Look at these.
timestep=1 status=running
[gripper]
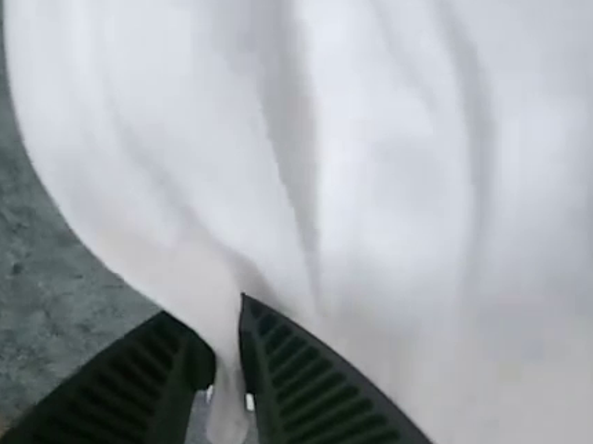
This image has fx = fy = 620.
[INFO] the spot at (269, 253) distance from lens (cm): 13.2
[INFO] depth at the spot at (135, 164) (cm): 12.2
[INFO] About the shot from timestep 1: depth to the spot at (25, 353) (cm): 15.6
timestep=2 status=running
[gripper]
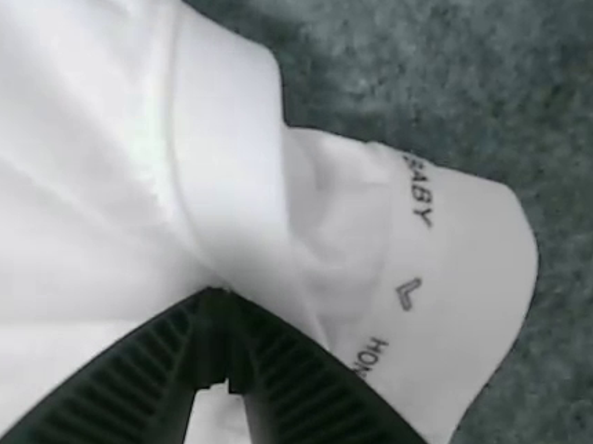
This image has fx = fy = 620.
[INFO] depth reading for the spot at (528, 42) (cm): 12.4
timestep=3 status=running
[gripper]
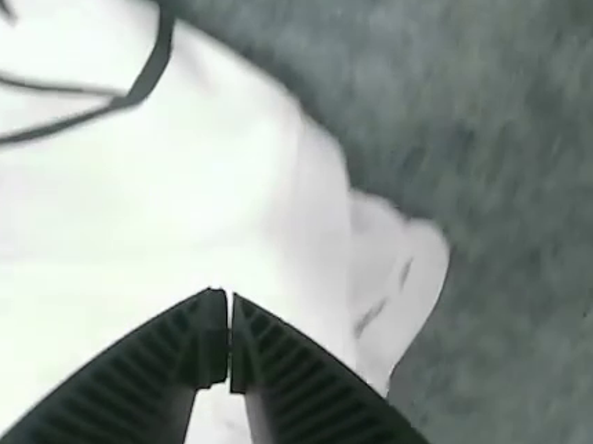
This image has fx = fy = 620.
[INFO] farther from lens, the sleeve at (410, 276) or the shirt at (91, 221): sleeve
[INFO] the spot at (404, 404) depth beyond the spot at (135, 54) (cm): 4.4
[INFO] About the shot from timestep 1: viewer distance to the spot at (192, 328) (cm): 11.9
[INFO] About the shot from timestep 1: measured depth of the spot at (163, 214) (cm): 12.6
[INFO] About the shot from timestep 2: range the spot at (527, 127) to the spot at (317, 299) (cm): 5.5
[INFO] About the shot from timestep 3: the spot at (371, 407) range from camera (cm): 9.9
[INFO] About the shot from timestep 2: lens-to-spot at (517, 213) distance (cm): 13.3
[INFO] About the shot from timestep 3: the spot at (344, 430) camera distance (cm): 9.4
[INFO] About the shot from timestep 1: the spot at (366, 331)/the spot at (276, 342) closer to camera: spot at (276, 342)
